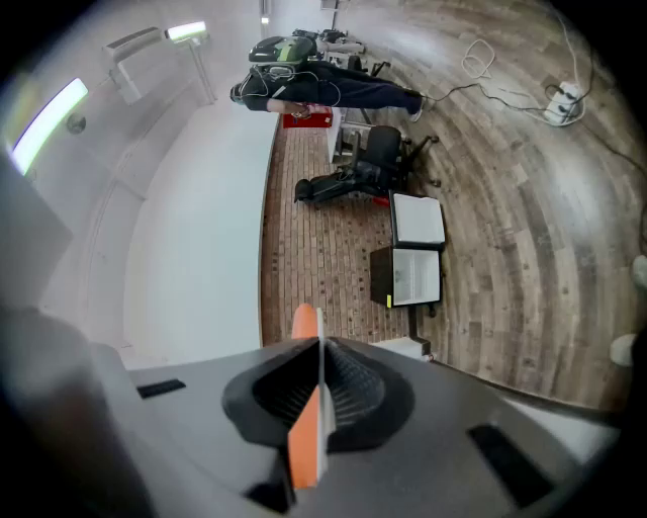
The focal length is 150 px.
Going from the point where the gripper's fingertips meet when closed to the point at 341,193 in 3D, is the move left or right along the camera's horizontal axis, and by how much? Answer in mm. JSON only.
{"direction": "right", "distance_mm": 138}

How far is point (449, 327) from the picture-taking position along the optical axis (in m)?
0.91

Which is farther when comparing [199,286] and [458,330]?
[199,286]

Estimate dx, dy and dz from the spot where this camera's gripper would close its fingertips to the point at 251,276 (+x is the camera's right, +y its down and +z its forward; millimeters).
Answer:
(-561, 77, 989)

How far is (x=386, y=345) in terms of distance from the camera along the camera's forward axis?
3.820 feet

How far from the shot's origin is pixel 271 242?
52.01 inches

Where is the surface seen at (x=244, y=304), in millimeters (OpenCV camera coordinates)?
(-609, 333, 1042)

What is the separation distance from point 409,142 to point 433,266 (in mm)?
1265

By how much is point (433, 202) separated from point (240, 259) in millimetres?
1550

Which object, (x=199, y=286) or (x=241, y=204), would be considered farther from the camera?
(x=241, y=204)

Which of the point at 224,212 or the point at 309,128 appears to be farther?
the point at 309,128

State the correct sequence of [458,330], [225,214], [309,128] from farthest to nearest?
[309,128]
[225,214]
[458,330]

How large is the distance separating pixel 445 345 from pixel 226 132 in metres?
3.26

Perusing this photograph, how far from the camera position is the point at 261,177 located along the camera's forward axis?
4.285 feet

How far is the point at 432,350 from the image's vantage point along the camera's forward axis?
103.6cm

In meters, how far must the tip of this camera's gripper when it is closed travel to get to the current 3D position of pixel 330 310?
1.20

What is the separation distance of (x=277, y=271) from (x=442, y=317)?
55.55 inches

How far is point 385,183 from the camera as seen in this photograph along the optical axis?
1085mm

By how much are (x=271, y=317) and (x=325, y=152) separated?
192.1cm

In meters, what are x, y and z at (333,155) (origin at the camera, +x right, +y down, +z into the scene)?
(0.089, -1.168, 1.504)

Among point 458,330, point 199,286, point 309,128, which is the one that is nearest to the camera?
point 458,330

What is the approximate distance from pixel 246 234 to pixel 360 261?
1.02 m

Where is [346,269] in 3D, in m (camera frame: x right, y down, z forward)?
(0.188, 0.089, 1.343)

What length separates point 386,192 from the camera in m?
1.16

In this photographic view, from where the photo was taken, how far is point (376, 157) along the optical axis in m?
0.92

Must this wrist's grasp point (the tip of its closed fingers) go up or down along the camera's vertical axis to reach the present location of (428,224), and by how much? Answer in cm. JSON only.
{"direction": "up", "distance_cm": 30.6}

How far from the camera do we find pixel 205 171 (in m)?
1.26
